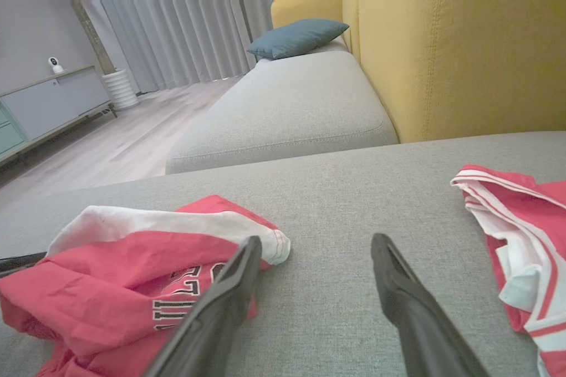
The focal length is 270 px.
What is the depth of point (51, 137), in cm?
235.4
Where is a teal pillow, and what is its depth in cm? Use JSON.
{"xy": [301, 36], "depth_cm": 145.6}
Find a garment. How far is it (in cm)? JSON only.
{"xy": [121, 278], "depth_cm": 16.1}
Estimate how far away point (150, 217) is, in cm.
16.8
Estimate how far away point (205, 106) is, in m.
2.439
